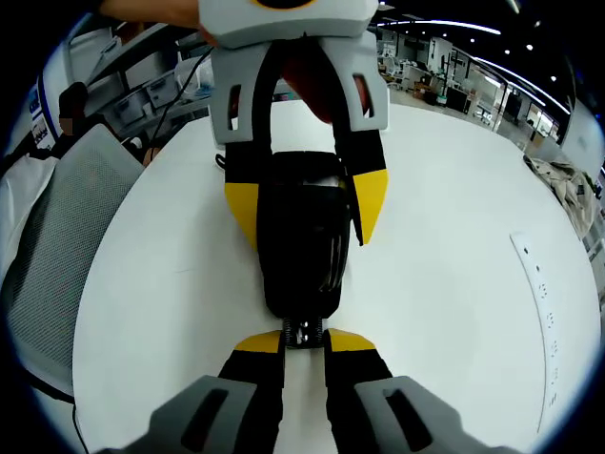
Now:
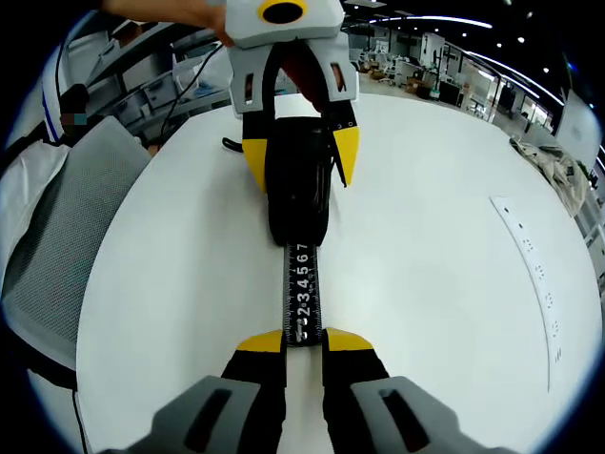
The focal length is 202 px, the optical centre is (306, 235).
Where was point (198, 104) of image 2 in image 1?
[201, 105]
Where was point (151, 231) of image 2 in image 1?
[137, 263]
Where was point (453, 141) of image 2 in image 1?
[468, 161]
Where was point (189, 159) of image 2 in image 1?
[179, 176]
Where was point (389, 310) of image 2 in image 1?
hidden
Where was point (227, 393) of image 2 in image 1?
on the gripper
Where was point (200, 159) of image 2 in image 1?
[191, 177]
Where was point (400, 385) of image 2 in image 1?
on the gripper
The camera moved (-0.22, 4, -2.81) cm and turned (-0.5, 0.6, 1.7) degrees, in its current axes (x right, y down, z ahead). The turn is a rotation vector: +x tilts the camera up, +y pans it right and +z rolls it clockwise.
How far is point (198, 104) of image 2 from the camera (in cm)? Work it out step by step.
Same point in image 1: (201, 105)
Lens distortion: too large to triangulate
Depth ≈ 76.0 cm
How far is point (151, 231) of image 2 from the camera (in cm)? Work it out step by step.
Same point in image 1: (137, 263)
Lens distortion: too large to triangulate
Depth ≈ 18.8 cm
